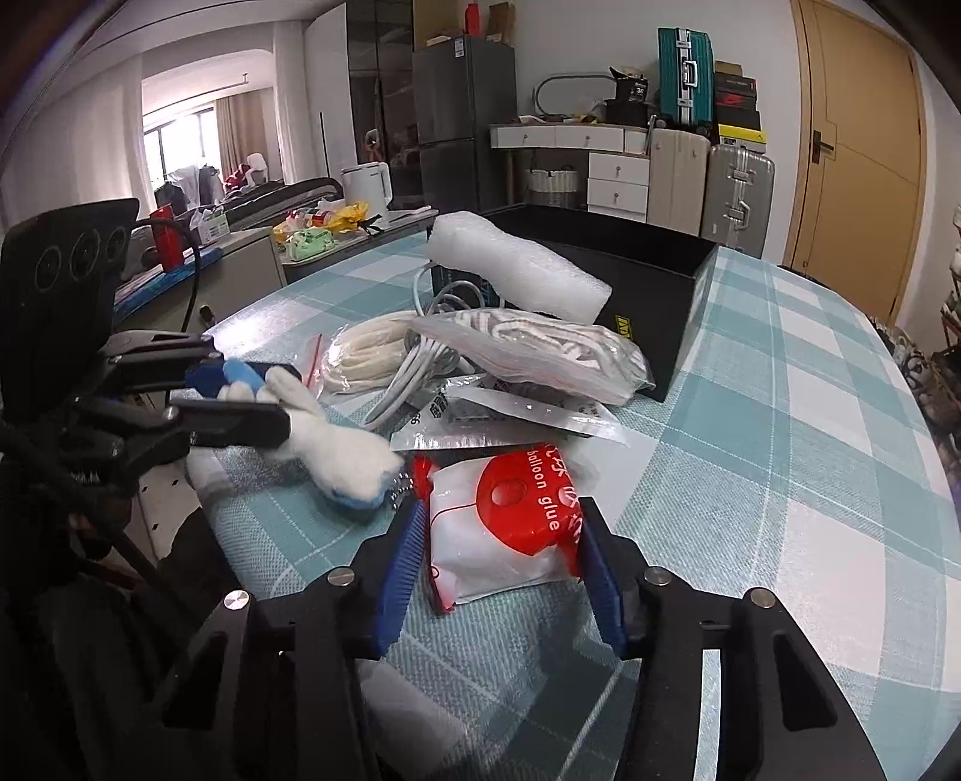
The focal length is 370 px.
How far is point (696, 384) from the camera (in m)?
0.20
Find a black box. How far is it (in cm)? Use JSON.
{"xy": [659, 272], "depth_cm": 15.2}
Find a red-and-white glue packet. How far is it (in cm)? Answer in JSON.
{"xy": [505, 516], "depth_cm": 11.4}
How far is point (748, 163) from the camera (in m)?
1.12
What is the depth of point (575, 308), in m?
0.16
